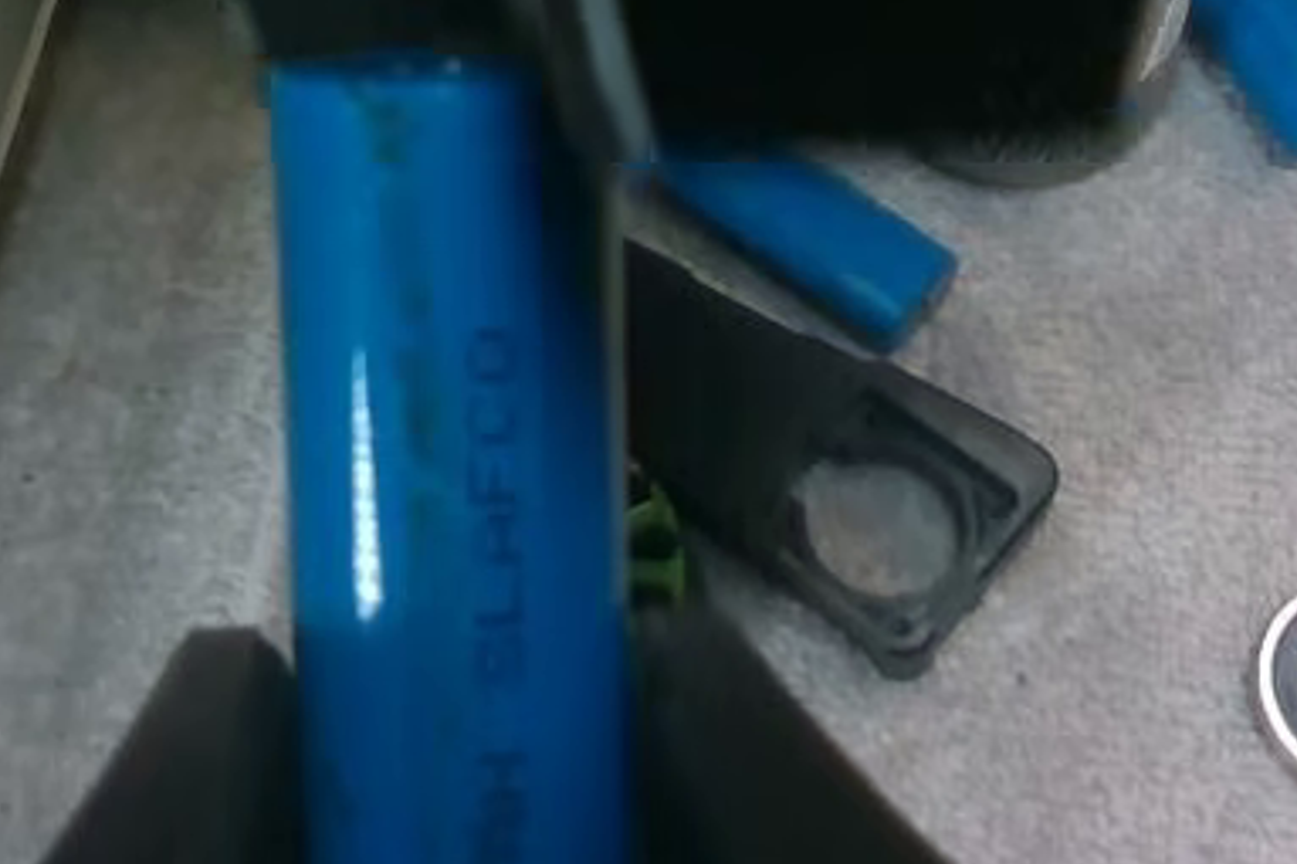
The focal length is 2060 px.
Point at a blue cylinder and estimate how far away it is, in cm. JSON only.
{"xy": [455, 432], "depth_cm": 7.9}
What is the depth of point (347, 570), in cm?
8.1
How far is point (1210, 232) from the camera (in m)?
0.323
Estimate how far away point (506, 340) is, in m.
0.078
